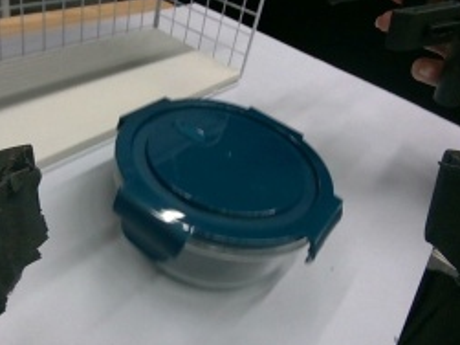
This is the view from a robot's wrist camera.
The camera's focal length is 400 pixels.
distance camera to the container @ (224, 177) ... 0.248 m
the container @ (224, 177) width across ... 0.139 m
